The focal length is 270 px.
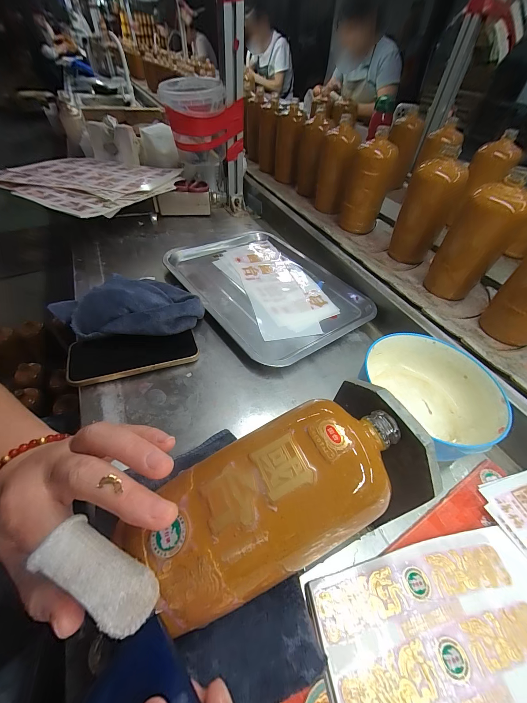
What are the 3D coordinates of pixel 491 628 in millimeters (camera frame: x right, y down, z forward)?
(179, 216, 215)

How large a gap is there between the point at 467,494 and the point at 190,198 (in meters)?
0.768

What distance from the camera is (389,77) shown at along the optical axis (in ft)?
6.292

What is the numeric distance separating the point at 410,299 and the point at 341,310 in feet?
0.381

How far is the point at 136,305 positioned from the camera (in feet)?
1.206

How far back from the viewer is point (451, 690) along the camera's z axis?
0.627 feet

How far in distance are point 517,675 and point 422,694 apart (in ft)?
0.243

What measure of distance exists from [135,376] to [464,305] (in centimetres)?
55.0

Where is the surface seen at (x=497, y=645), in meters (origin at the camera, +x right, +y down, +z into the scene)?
(0.178, 0.223, 0.208)

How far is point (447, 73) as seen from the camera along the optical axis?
84.7cm

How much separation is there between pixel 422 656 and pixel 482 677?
40 mm

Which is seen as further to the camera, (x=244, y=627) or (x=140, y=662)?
(x=244, y=627)

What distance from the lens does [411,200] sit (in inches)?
20.41

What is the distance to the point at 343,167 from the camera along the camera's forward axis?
0.641m

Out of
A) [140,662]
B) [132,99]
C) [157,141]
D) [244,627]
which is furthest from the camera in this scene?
[132,99]

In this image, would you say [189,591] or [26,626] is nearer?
[189,591]

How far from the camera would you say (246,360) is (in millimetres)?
391

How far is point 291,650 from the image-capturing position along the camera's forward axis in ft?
0.582

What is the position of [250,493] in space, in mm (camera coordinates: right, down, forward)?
(-7, 78, 150)

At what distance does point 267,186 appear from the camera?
82.9cm

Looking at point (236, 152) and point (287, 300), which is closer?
point (287, 300)

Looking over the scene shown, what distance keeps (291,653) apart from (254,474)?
0.424 ft

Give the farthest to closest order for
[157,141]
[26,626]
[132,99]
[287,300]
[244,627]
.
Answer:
[132,99] > [157,141] > [287,300] > [26,626] > [244,627]
